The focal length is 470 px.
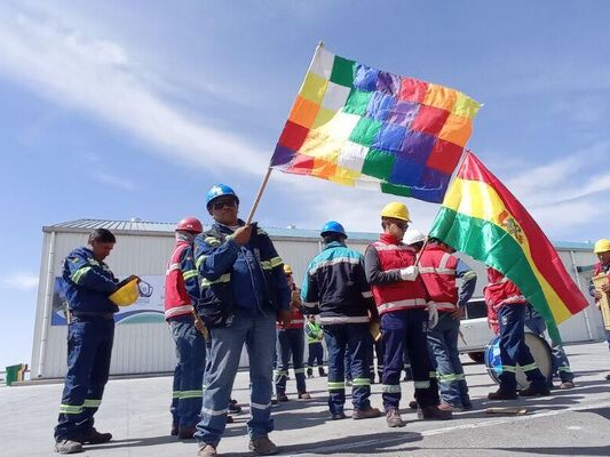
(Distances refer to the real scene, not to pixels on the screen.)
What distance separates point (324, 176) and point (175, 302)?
85.4 inches

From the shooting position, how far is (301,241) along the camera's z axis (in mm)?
20968

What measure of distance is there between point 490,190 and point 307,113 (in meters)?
1.94

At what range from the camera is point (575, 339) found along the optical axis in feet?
84.0

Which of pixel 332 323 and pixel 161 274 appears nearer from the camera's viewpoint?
pixel 332 323

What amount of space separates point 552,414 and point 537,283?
4.27ft

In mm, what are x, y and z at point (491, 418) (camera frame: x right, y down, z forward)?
(1765, 1802, 4476)

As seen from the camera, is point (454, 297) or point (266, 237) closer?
point (266, 237)

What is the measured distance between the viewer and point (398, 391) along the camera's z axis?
14.8 ft

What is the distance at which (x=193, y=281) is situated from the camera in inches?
158

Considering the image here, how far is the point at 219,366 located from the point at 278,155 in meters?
1.84

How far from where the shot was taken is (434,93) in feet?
15.5

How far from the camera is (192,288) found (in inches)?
159

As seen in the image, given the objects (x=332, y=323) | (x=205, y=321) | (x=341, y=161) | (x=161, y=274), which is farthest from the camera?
(x=161, y=274)

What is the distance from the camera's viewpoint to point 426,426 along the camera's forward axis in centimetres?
429

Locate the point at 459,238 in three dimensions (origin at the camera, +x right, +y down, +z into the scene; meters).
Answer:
(1.50, 0.09, 4.60)

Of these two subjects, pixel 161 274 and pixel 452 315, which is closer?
pixel 452 315

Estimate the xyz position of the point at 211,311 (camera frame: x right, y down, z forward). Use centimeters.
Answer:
(-73, 65, 367)

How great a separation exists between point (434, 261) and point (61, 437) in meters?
4.38

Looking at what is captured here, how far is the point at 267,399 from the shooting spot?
3822mm

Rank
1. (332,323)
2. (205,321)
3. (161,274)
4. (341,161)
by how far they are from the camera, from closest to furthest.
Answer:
(205,321), (341,161), (332,323), (161,274)

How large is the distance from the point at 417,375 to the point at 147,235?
622 inches

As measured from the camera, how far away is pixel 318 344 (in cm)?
1389
